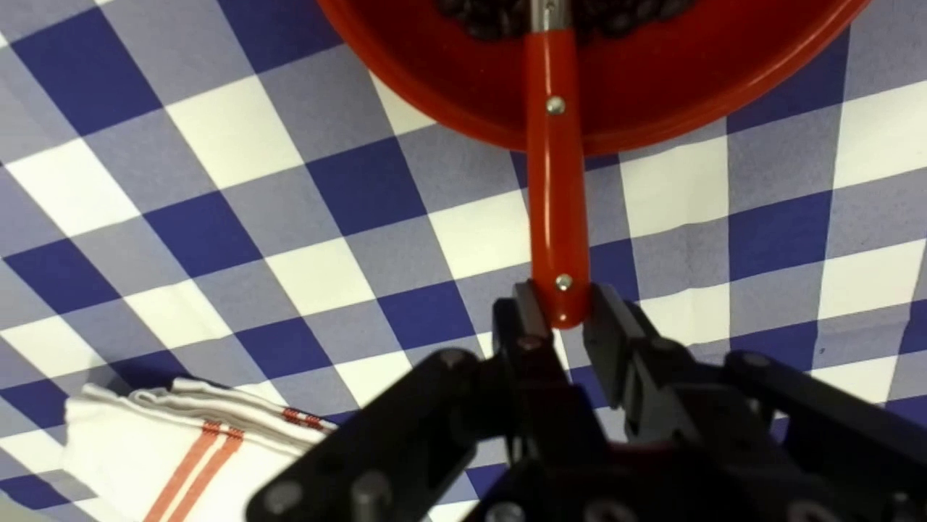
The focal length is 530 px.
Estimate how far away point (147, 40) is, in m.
0.203
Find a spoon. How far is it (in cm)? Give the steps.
Location: (557, 163)
Endpoints: (527, 165), (583, 162)
Apparent size = √((583 − 527)² + (165 − 162)²) = 56 px
Physical size ≈ 1.7 cm
Depth = focal length × physical size / apparent size = 530 × 1.7 / 56 = 16.1 cm
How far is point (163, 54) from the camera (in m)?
0.206
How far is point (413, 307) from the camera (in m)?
0.279
